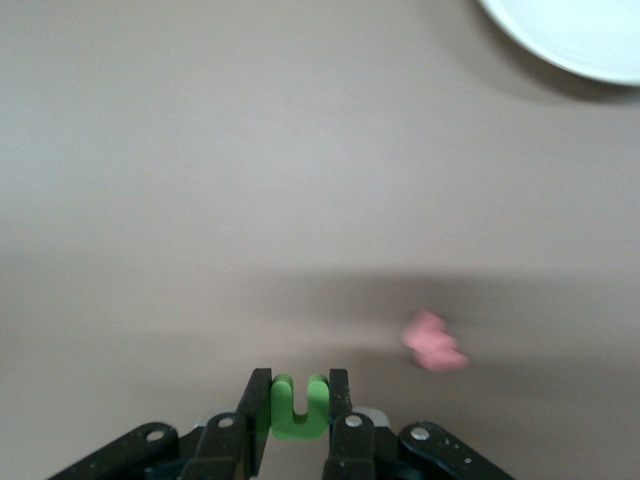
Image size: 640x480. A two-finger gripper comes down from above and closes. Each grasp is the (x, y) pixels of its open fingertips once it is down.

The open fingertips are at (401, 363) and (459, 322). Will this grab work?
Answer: Yes

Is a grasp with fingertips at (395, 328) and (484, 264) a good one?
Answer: No

